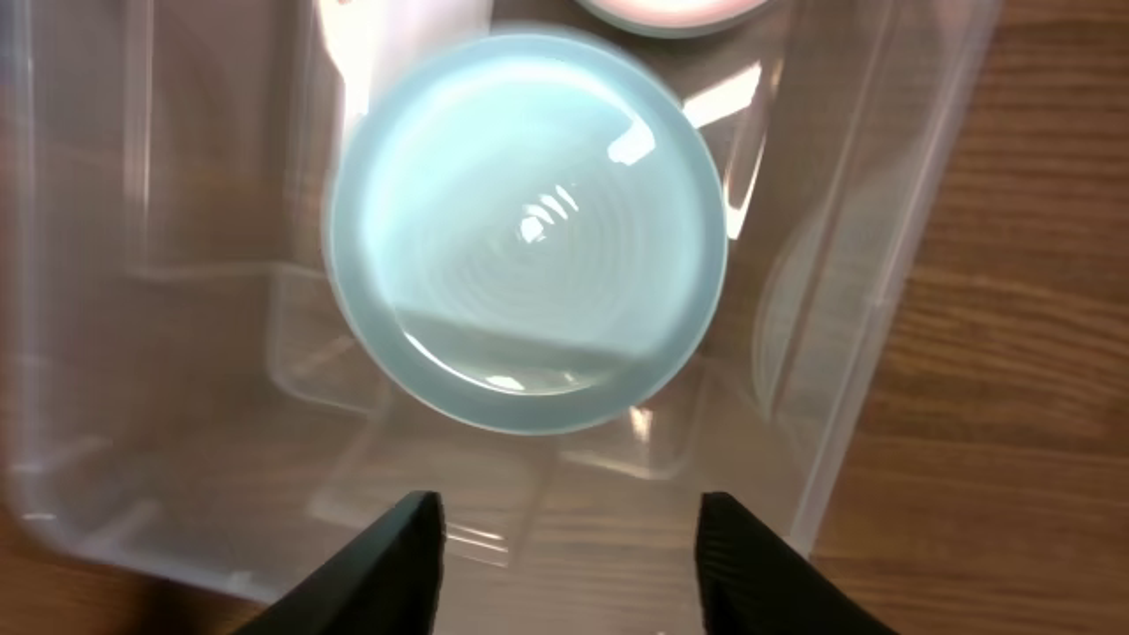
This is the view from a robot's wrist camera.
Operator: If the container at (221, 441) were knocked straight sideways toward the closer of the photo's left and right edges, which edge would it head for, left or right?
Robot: left
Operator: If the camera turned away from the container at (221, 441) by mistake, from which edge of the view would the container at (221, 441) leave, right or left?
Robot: left
